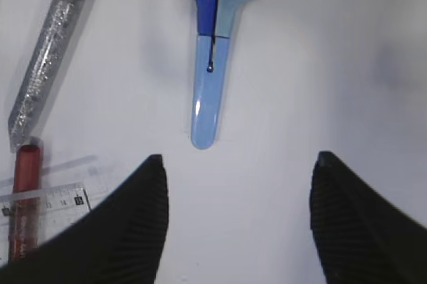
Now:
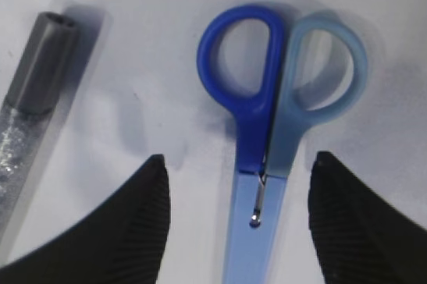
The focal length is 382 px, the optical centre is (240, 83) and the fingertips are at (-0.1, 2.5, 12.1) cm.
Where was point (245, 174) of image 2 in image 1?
[202, 35]
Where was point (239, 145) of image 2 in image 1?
[198, 18]
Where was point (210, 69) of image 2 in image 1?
out of view
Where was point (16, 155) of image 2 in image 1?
[64, 20]
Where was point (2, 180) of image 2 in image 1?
[56, 37]
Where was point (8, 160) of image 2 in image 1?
[60, 23]
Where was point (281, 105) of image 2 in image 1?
out of view
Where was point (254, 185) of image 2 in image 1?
[208, 43]
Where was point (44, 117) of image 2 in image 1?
out of view
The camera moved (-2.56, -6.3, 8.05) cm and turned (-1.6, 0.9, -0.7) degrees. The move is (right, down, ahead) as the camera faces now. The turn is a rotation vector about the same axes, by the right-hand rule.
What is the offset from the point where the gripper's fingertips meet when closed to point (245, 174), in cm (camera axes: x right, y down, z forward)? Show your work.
Match in image 1: (202, 35)
Lens distortion: small
With the camera's turn undone = (202, 35) rotated by (1.6, -0.9, 0.7) degrees = (196, 24)
Shift in y = 24 - 174 = -150 px
Pixels from centre = 24 - 83 = -59 px
Depth = (focal length × move down - pixels from centre × move ahead) / shift = (382 × (-6.3) - (-59) × 8.05) / (-150) = (-2406.6 - (-474.95)) / (-150) = -1931.65 / (-150) = 12.9 cm
Right of the camera = (x - centre x) × depth / focal length = (245 - 240) × 12.9 / 382 = 0.2 cm
Down from the camera = (y - centre y) × depth / focal length = (174 - 83) × 12.9 / 382 = 3.1 cm
Offset = (right, down, depth) - fingertips = (0.2, 3.1, 12.9) - (-0.1, 2.5, 12.1) = (0.3, 0.6, 0.8) cm
Would closing now pinch that exact spot? yes
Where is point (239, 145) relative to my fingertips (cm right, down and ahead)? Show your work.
Match in image 1: (198, 18)
Lens distortion: small
With the camera's turn undone = (198, 18) rotated by (1.6, -0.9, 0.7) degrees = (193, 6)
Shift in y = 6 - 145 = -139 px
Pixels from centre = 6 - 83 = -77 px
Depth = (focal length × move down - pixels from centre × move ahead) / shift = (382 × (-6.3) - (-77) × 8.05) / (-139) = (-2406.6 - (-619.85)) / (-139) = -1786.75 / (-139) = 12.9 cm
Right of the camera = (x - centre x) × depth / focal length = (239 - 240) × 12.9 / 382 = 0.0 cm
Down from the camera = (y - centre y) × depth / focal length = (145 - 83) × 12.9 / 382 = 2.1 cm
Offset = (right, down, depth) - fingertips = (0.0, 2.1, 12.9) - (-0.1, 2.5, 12.1) = (0.1, -0.4, 0.8) cm
Would closing now pinch that exact spot? maybe
